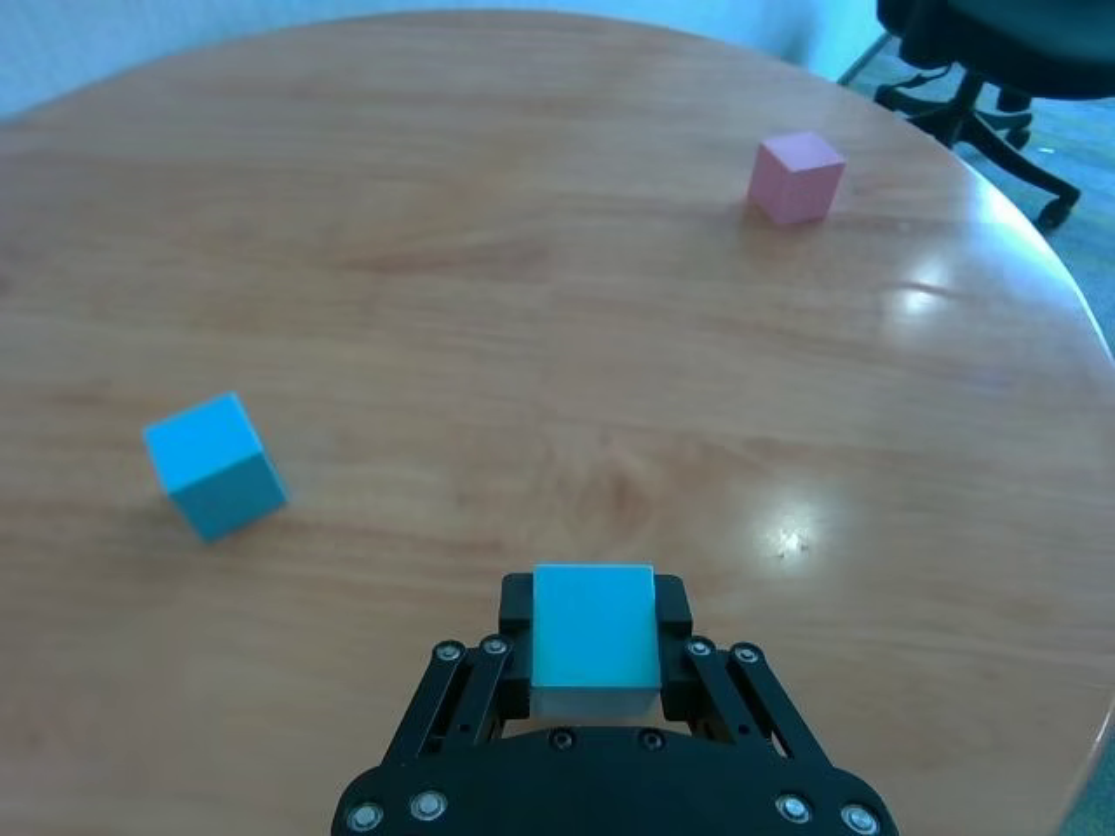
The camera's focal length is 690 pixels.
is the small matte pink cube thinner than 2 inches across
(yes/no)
yes

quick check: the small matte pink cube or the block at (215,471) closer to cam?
block

